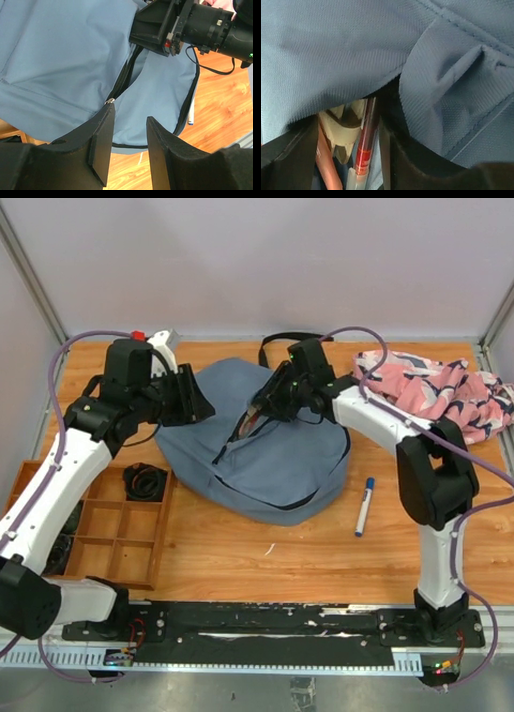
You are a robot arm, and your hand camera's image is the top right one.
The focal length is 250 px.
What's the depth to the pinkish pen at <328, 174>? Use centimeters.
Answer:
16.5 cm
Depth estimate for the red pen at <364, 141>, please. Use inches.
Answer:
6.1 in
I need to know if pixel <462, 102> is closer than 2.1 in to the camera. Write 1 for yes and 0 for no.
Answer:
0
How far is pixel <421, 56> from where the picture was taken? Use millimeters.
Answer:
102 mm
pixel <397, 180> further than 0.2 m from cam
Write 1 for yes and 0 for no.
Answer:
0
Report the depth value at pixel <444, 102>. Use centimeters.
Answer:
11.0 cm
